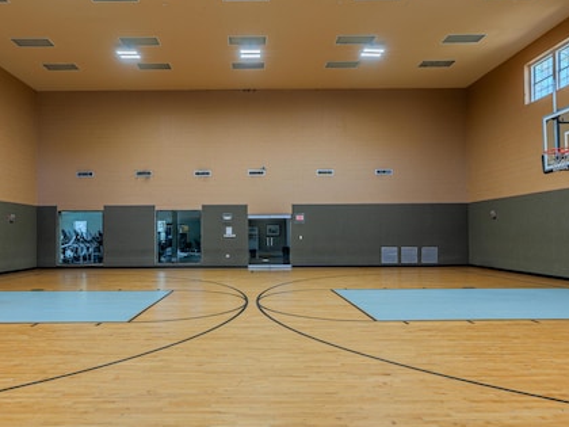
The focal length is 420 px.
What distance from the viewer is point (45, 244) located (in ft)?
46.0

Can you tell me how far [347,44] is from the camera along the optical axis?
1154 cm

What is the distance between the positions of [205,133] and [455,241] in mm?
9513

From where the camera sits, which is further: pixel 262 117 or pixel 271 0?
pixel 262 117

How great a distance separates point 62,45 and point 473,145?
13.0 meters

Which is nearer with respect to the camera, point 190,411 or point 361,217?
point 190,411

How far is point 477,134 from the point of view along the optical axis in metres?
14.7

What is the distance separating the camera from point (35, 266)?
1396 centimetres

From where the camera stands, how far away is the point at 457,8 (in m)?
9.98

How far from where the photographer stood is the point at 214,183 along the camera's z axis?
14.6m

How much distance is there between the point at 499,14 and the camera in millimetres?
10347

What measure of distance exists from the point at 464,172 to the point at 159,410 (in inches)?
580

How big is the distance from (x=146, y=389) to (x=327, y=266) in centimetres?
1212

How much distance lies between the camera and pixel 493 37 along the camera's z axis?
11.5m

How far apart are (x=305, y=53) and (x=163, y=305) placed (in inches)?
326

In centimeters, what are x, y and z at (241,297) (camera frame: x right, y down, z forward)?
(-83, 159, 789)

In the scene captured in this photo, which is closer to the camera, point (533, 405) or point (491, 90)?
point (533, 405)

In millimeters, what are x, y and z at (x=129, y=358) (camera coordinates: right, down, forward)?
(-1487, 1386, 3872)

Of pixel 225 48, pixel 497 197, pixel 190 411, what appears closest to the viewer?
pixel 190 411

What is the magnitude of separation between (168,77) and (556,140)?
34.5 feet

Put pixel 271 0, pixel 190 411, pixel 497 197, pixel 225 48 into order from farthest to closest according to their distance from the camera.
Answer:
pixel 497 197
pixel 225 48
pixel 271 0
pixel 190 411

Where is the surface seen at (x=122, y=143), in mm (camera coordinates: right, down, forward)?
(-5649, -2439, 14351)

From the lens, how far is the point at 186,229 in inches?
597
